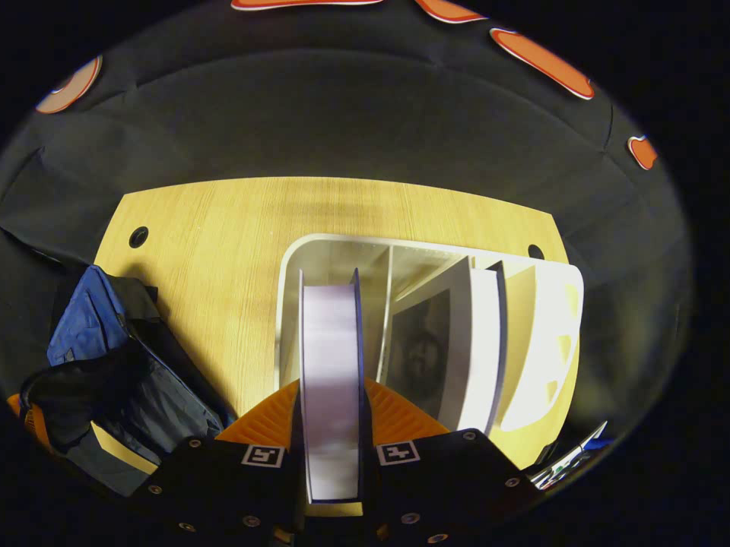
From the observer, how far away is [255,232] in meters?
0.376

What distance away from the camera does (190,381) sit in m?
0.241

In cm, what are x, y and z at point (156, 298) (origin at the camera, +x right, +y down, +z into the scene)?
(-35.5, 4.9, 30.6)

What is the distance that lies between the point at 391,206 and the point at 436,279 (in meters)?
0.270

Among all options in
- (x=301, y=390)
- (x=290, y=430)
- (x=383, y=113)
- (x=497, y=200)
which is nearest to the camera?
(x=290, y=430)

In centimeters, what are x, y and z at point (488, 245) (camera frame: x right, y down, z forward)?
(24.7, -6.2, 43.9)

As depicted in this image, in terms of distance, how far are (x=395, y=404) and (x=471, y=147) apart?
393 millimetres

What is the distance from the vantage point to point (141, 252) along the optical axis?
1.069ft

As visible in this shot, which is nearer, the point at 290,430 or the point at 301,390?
the point at 290,430

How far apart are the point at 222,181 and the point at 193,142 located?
5.28 inches

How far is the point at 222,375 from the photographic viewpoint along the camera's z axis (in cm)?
29.4

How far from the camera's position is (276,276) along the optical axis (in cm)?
35.7

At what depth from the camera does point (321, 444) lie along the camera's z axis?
10.2cm

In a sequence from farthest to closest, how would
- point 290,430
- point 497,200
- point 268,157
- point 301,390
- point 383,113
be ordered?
1. point 497,200
2. point 268,157
3. point 383,113
4. point 301,390
5. point 290,430

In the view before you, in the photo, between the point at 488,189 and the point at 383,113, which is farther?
the point at 488,189

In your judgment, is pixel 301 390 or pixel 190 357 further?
pixel 190 357

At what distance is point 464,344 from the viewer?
0.454 ft

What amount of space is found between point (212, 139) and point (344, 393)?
413 mm

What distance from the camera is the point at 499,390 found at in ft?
0.409

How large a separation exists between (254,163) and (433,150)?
30.6cm

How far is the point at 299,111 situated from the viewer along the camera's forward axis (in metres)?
0.246

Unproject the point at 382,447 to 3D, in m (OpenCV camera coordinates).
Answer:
(0.009, 0.067, 0.064)

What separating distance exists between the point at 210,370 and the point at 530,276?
455mm
